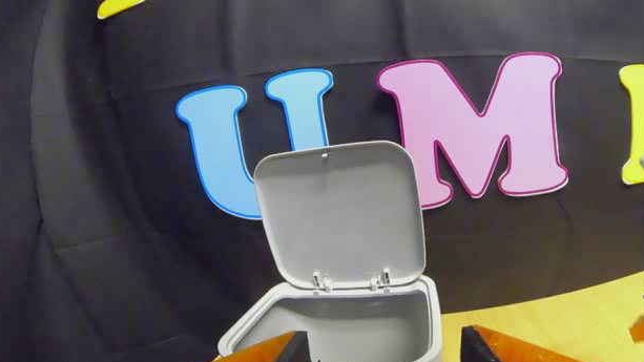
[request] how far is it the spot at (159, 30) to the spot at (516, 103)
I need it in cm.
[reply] Approximately 78.6 centimetres
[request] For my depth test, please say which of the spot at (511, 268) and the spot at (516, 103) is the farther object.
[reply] The spot at (511, 268)
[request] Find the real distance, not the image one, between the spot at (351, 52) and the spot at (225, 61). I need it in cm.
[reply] Approximately 25.9 centimetres
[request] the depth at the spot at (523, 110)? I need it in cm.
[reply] Approximately 52.7 centimetres
